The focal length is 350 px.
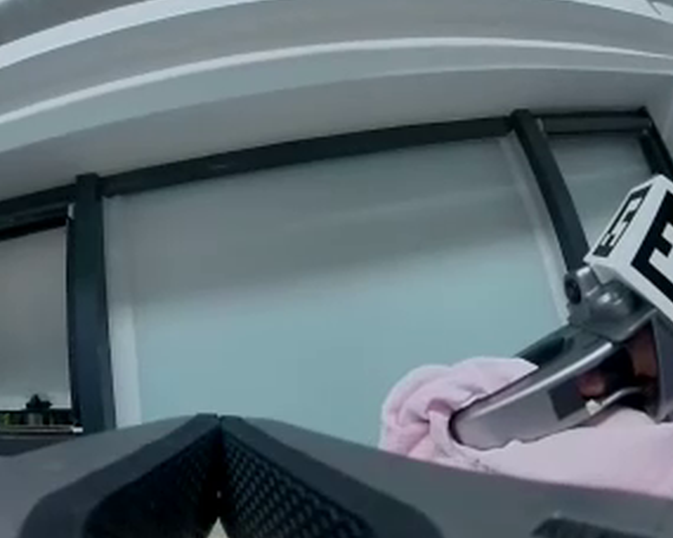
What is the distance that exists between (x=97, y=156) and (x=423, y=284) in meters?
1.17

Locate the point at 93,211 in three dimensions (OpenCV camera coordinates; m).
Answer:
(-0.795, -0.194, 0.981)

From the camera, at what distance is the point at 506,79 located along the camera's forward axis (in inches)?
44.83

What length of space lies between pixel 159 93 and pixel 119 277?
2.038 feet

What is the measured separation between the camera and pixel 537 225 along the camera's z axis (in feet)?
4.53

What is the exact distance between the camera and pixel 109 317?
98.5cm

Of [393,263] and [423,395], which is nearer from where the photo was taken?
[423,395]

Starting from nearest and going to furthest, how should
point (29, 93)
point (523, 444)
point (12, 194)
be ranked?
1. point (523, 444)
2. point (29, 93)
3. point (12, 194)

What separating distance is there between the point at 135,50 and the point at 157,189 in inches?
19.35

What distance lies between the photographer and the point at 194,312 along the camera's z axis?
1.08 meters

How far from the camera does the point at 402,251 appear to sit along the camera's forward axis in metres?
1.26

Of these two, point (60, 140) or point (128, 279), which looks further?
point (128, 279)

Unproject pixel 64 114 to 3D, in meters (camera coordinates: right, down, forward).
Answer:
(-0.768, -0.467, 0.779)

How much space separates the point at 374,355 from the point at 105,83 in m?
1.22

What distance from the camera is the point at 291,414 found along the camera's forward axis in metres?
1.08

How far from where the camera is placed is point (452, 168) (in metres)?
1.38

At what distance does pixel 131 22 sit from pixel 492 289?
4.714 feet

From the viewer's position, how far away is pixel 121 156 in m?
0.97

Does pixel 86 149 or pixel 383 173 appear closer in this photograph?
pixel 86 149

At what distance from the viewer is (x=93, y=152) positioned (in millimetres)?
890

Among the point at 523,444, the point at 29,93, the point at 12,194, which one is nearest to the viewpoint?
the point at 523,444

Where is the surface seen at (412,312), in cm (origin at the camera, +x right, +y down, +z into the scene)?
(25.1, 14.4, 122.4)

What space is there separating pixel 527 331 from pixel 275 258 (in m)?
0.93
